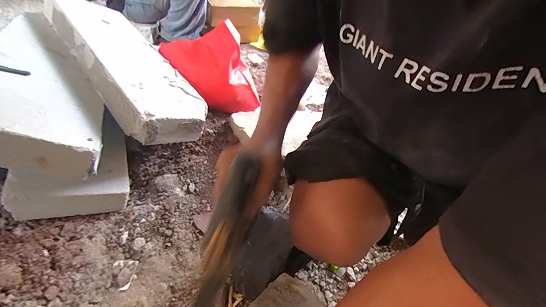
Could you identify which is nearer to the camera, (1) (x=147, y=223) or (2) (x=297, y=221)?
(2) (x=297, y=221)

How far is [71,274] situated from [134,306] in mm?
136

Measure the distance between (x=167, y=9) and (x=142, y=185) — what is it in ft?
2.86

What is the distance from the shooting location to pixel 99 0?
143.4cm

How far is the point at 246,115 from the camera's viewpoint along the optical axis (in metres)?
0.78

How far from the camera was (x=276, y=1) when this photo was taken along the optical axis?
313mm

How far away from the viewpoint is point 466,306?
0.446ft

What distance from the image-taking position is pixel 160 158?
66.8 centimetres

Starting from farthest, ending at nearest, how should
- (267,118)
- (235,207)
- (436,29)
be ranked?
(267,118)
(235,207)
(436,29)

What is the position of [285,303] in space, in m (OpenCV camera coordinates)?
(0.016, 0.183, 0.292)

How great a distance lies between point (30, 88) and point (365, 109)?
0.58 metres

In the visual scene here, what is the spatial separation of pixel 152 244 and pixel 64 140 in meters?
0.27

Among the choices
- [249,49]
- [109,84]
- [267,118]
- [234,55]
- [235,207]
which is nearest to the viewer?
[235,207]

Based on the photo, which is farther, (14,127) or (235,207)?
(14,127)

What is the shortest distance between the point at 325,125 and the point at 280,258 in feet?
0.83

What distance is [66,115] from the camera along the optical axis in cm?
43.4

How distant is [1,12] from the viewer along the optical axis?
4.534ft

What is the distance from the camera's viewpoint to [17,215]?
0.45 m

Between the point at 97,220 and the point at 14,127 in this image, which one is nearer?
the point at 14,127

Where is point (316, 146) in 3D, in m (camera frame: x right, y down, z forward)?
(0.065, -0.011, 0.355)

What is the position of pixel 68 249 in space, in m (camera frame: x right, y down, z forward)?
(-0.396, 0.187, 0.464)

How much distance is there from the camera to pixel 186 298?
48.0 cm

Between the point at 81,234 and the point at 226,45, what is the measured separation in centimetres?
62.5
